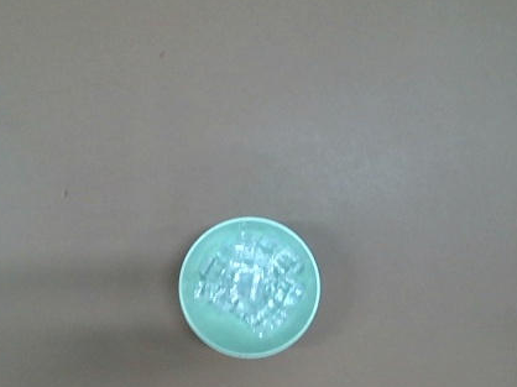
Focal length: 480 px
Prompt: How wide do my fingers need to spread to hold the ice?
A) 0.10 m
B) 0.15 m
C) 0.24 m
D) 0.38 m
Response: A)

Prompt: Can you estimate how wide the pale green bowl actually is?
A) 0.07 m
B) 0.13 m
C) 0.05 m
D) 0.10 m
Response: B)

Prompt: Camera-to-pale green bowl range?
A) 0.48 m
B) 0.72 m
Response: A)

